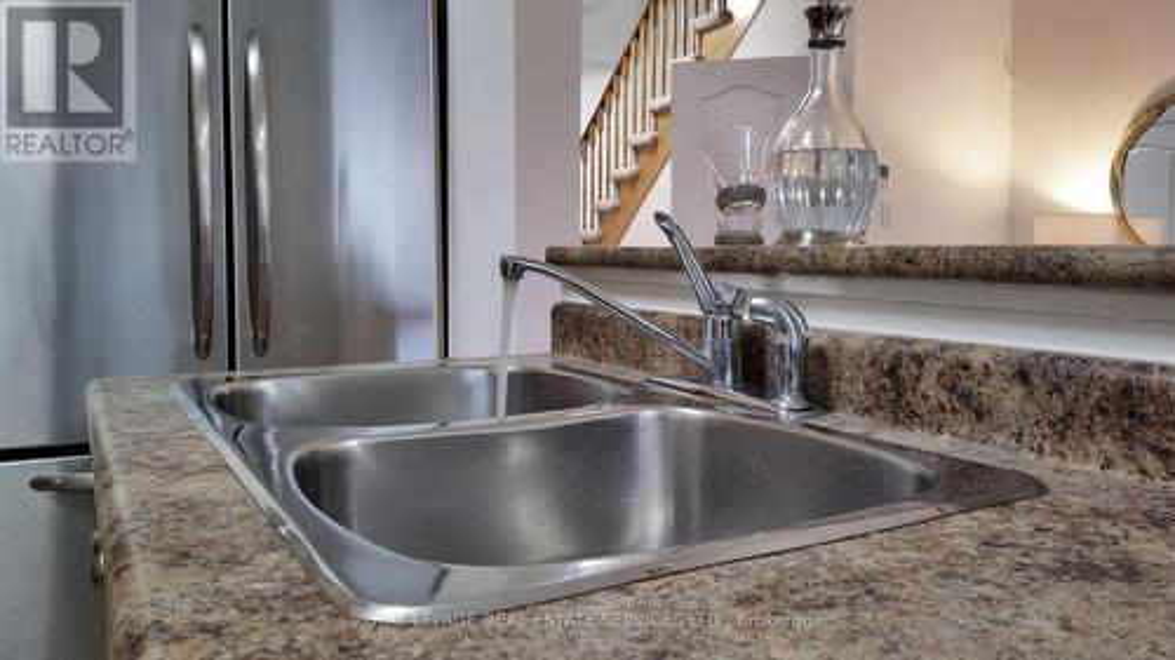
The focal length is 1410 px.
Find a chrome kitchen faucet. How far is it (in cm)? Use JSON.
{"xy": [715, 322], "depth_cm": 117.1}
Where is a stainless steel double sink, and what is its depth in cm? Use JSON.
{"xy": [548, 477], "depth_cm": 109.1}
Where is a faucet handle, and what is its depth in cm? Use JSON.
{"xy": [692, 266], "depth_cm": 116.0}
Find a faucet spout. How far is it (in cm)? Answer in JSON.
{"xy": [605, 304], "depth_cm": 121.2}
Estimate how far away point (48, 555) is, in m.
1.71
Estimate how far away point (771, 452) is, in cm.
105.2
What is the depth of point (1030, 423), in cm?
95.6
